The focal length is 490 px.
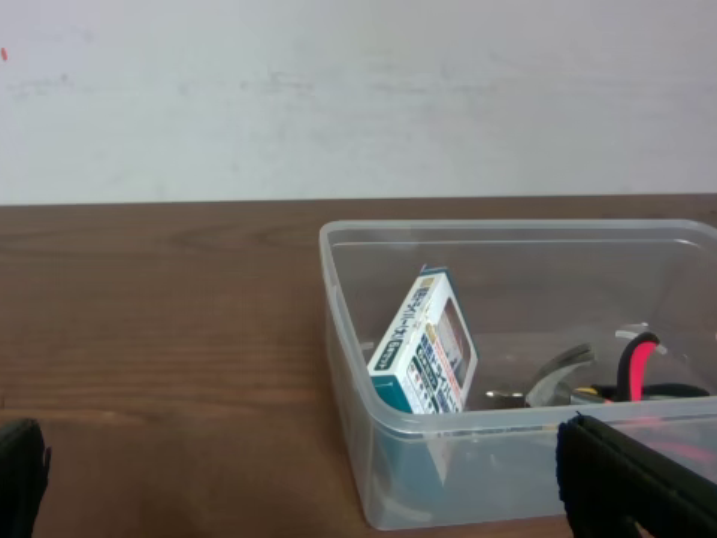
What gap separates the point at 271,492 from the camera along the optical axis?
10.63 inches

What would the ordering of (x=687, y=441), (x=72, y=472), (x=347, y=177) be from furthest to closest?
(x=347, y=177) > (x=687, y=441) > (x=72, y=472)

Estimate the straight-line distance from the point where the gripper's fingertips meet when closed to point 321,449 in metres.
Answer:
0.221

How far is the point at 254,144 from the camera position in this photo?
56.5 cm

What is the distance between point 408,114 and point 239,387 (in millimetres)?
397

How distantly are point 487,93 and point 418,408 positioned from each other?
18.06 inches

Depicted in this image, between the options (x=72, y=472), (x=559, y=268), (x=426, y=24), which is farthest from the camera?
(x=426, y=24)

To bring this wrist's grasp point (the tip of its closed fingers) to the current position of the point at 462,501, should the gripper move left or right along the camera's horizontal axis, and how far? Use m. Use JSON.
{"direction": "right", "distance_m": 0.060}

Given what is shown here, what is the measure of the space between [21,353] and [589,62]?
2.205ft

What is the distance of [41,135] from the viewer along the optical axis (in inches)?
19.94

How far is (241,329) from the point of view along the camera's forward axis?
39.1cm

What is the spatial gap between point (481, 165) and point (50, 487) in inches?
24.90

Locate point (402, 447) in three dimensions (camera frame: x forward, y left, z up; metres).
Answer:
(0.205, -0.018, -0.075)

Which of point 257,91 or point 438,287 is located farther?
point 257,91

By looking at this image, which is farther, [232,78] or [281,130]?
[281,130]

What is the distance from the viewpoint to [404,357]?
0.867 ft

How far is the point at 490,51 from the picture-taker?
0.572 m

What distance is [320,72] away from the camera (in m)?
0.540

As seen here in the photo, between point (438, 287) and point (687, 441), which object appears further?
point (438, 287)

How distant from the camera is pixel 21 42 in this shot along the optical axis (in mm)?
459

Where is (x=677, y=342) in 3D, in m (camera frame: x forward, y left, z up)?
(0.413, -0.258, -0.060)

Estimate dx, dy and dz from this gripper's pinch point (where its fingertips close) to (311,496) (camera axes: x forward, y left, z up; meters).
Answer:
(0.177, 0.018, -0.095)

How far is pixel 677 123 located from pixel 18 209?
84.9 cm

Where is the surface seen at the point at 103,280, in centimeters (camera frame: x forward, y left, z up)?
(42.8, 23.5, -1.0)

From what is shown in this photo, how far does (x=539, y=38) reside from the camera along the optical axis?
578 millimetres

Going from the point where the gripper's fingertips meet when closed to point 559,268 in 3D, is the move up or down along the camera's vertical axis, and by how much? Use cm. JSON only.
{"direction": "up", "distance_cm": 3.4}

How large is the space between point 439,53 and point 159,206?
1.232ft
